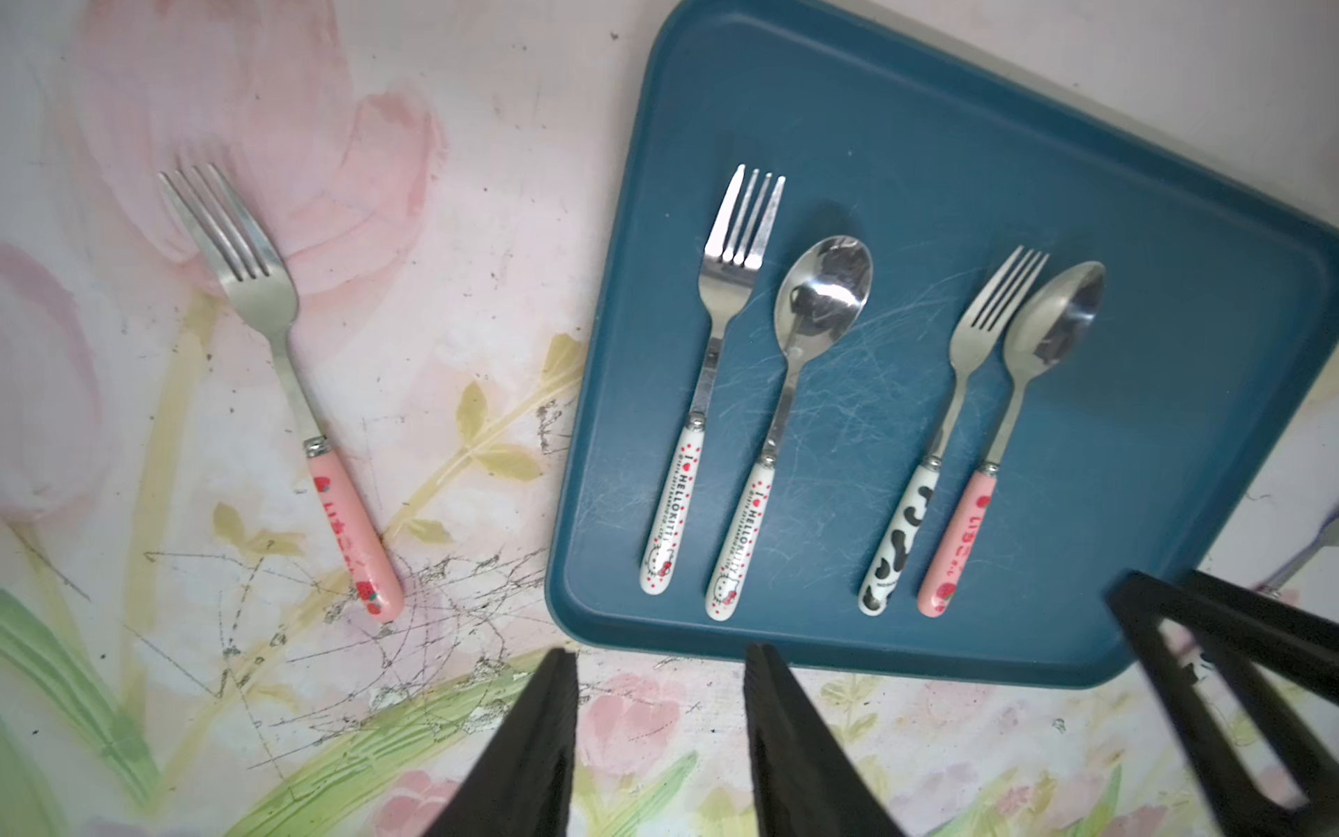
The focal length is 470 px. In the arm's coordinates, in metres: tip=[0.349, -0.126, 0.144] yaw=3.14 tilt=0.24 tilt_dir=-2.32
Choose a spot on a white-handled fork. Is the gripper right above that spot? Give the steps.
White-handled fork: pixel (678, 489)
Spot straight below the gripper: (618, 445)
Offset right in the picture ≈ 0.025 m
Offset up in the picture ≈ -0.017 m
Picture right, in the arm's axes = (cos(yaw), sin(yaw)) = (cos(3.14), sin(3.14)) = (-1.000, 0.002)
Picture up, in the arm's axes = (-sin(yaw), cos(yaw)) = (-0.002, -1.000)
Move = offset right * picture right + offset up * picture up = 0.025 * (-1.000, 0.002) + (-0.017) * (-0.002, -1.000) = (-0.025, 0.017) m
Goal = tip + move = (0.349, -0.126) + (-0.025, 0.017) = (0.324, -0.109) m
Length of the move = sqrt((-0.025)^2 + 0.017^2) = 0.030 m
Lined up (within 0.02 m)? 0.030 >= 0.02, so no
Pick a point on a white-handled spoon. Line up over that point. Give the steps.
White-handled spoon: pixel (790, 378)
Spot straight below the gripper: (618, 445)
Offset right in the picture ≈ 0.077 m
Offset up in the picture ≈ 0.027 m
Picture right, in the arm's axes = (cos(yaw), sin(yaw)) = (cos(3.14), sin(3.14)) = (-1.000, 0.002)
Picture up, in the arm's axes = (-sin(yaw), cos(yaw)) = (-0.002, -1.000)
Move = offset right * picture right + offset up * picture up = 0.077 * (-1.000, 0.002) + 0.027 * (-0.002, -1.000) = (-0.077, -0.027) m
Goal = tip + move = (0.349, -0.126) + (-0.077, -0.027) = (0.272, -0.153) m
Length of the move = sqrt((-0.077)^2 + (-0.027)^2) = 0.082 m
Lined up before moving (within 0.02 m)? 0.082 >= 0.02, so no
